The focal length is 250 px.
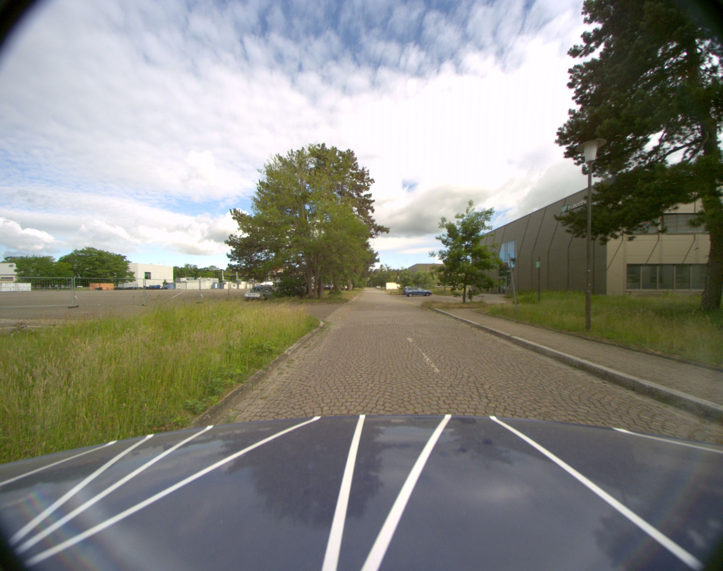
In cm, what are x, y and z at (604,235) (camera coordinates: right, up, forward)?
(1022, 225, 1073)

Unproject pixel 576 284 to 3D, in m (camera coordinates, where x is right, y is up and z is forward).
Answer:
(19.85, 0.34, 23.59)

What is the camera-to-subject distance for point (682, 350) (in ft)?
17.6

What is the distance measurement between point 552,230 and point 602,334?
81.3 ft

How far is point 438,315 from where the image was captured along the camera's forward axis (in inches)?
600

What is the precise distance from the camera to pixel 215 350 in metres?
4.30

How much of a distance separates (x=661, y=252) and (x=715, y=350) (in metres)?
22.8

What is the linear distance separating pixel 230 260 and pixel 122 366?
2880 cm

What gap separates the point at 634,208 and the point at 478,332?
22.1ft

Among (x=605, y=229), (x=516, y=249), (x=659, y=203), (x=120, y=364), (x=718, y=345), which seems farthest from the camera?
(x=516, y=249)

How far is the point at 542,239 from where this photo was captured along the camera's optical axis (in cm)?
2833

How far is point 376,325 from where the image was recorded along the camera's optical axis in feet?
35.2

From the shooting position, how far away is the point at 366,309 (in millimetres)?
17462

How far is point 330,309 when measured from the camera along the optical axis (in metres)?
17.9

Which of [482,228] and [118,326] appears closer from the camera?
[118,326]

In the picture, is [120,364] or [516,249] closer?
[120,364]

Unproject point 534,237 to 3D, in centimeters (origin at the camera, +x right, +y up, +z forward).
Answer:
(2007, 591, 2970)

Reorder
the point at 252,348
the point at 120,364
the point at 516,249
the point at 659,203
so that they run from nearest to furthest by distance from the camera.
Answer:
the point at 120,364, the point at 252,348, the point at 659,203, the point at 516,249

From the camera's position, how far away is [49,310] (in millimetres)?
15835

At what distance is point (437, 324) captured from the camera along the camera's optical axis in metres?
11.3

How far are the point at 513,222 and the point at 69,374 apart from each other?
4021cm

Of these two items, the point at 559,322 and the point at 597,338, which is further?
the point at 559,322

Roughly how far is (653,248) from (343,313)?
25.4 m
